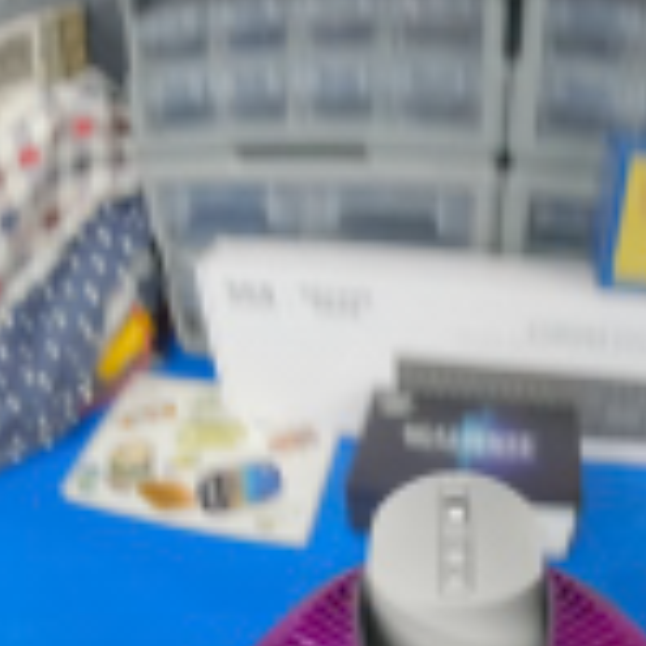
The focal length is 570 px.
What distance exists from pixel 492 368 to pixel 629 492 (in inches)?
5.45

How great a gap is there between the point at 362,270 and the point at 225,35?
0.199 metres

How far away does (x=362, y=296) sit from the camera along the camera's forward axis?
0.370 m

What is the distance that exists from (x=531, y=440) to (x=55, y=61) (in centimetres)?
58.7

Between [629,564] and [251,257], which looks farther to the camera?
[251,257]

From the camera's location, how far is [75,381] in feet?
1.475

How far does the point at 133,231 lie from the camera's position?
47.6 centimetres

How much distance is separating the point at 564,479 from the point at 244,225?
29.7cm

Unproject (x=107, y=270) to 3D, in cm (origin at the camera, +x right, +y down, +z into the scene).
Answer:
(-18.4, -4.5, 45.8)

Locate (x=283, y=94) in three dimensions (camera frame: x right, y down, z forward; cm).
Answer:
(-3.3, -16.1, 38.3)

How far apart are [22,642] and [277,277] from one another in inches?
12.29

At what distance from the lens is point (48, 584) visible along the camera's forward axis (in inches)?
13.36

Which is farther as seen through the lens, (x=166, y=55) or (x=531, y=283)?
(x=166, y=55)

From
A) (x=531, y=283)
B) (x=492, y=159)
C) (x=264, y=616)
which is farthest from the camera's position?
(x=492, y=159)

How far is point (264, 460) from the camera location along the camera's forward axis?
42.4 centimetres

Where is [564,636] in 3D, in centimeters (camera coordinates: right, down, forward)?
(4.8, 6.7, 9.9)

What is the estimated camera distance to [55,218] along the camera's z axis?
48.5 cm

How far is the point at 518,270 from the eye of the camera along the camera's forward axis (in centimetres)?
35.5

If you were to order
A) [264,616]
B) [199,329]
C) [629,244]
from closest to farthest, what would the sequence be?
1. [629,244]
2. [264,616]
3. [199,329]

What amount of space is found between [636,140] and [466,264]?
0.137 metres

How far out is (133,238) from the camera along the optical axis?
0.475 meters

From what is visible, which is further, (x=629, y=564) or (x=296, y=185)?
(x=296, y=185)

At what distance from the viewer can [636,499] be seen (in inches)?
13.57
